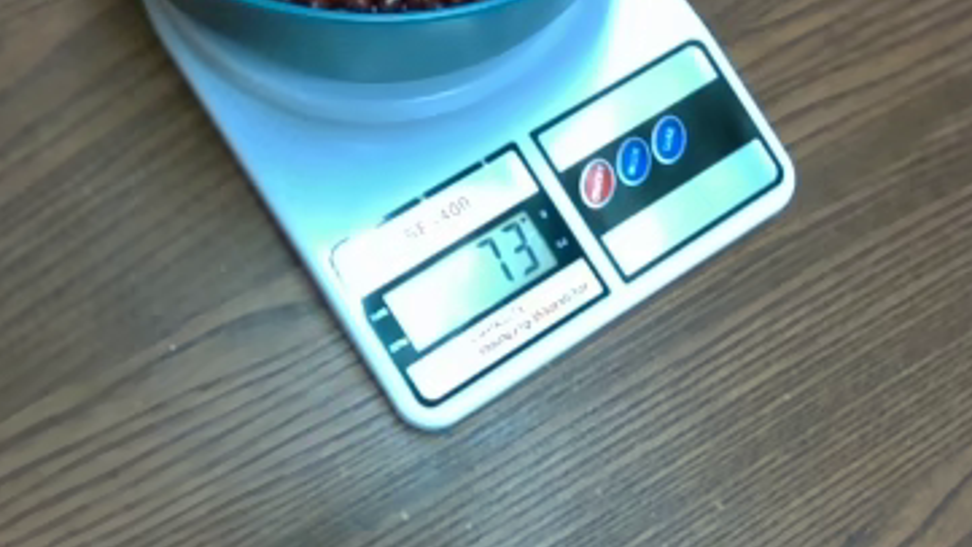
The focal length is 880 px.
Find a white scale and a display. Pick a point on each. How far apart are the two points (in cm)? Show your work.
White scale: pixel (499, 195), depth ≈ 26.8 cm
Display: pixel (507, 260), depth ≈ 26.6 cm
Difference in the image plane ≈ 2.0 cm
Depth difference = 26.8 - 26.6 = 0.2 cm
Straight-line distance = √(difference in the image plane² + depth difference²) = √(2.0² + 0.2²) = 2.0 cm
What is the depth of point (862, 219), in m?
0.302
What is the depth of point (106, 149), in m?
0.280
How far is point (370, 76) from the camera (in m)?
0.238
